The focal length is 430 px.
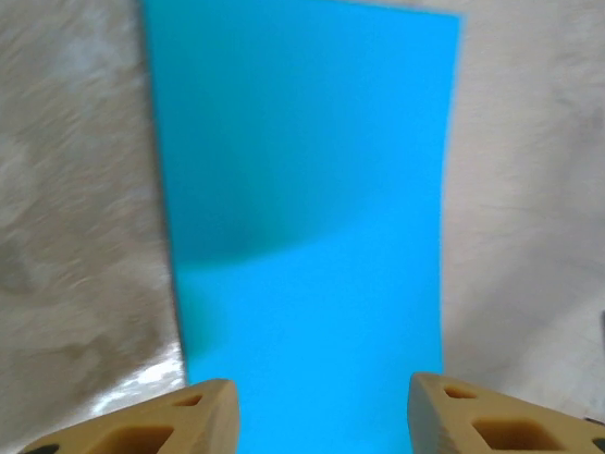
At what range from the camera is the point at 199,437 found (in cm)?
6.8

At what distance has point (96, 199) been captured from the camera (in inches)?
3.27

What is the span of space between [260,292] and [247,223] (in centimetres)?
2.0

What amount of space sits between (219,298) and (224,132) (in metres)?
0.04

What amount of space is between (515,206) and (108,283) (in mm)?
167

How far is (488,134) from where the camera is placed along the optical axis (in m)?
0.16

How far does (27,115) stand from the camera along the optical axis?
73 mm

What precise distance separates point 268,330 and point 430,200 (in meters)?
0.07

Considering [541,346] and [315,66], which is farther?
[541,346]

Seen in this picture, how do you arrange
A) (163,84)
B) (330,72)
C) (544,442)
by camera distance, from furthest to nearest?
1. (330,72)
2. (163,84)
3. (544,442)

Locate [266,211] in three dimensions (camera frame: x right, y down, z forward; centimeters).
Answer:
(-0.9, -0.4, 10.7)

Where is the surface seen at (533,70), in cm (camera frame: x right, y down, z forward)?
(9.1, -6.2, 16.4)

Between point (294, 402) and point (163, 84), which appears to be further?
point (294, 402)

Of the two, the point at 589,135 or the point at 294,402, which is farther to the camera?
the point at 589,135

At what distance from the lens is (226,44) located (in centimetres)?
9.0

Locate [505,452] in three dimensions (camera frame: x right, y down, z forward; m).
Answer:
(0.029, 0.032, 0.058)

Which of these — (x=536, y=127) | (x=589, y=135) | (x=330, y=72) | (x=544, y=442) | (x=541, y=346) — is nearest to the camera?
(x=544, y=442)

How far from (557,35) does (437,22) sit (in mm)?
77

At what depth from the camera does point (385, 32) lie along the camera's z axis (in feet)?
0.38

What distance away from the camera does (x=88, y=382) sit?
0.09m

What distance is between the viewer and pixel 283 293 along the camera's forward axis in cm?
11.8

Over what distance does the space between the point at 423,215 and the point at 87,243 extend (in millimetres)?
105

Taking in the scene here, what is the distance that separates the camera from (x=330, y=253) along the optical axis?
12.5cm
